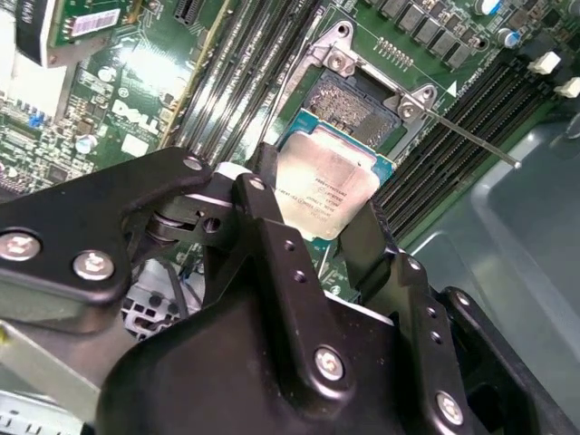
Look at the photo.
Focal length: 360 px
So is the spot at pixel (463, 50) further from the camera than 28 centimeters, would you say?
no

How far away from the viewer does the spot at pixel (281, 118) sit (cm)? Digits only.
19.8

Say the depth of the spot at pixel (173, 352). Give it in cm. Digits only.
5.9

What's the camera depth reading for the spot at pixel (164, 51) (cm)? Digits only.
18.2

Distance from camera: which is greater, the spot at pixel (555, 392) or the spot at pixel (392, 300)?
spot at pixel (555, 392)

